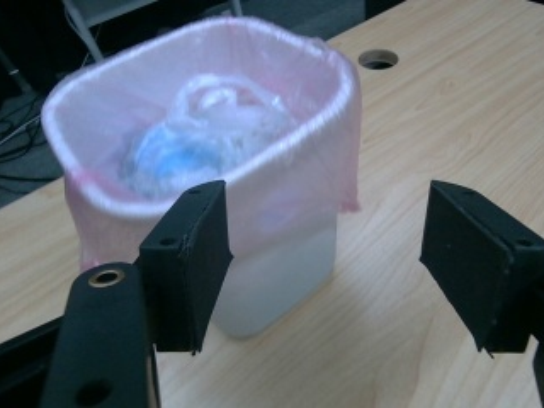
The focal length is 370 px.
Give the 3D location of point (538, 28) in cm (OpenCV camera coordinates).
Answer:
(34.3, -22.7, 44.9)

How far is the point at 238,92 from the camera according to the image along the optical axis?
223 millimetres

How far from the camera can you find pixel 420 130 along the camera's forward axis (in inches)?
14.21

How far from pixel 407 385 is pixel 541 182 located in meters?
0.210

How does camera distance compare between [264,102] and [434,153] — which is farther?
[434,153]

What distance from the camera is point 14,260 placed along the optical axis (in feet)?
1.091

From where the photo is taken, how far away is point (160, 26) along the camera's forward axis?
2105 mm

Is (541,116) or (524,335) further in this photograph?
(541,116)

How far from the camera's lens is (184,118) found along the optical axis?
0.217 metres

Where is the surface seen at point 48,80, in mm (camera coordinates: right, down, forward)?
(-1077, -597, 1852)

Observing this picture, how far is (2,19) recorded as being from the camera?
5.368 ft

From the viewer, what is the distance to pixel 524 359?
216mm

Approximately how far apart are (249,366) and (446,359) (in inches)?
4.96

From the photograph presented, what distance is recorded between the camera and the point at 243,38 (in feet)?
0.714

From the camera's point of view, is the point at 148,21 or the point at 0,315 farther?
the point at 148,21

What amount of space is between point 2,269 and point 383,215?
327mm

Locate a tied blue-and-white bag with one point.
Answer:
(199, 128)

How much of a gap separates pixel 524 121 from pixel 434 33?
20.0cm
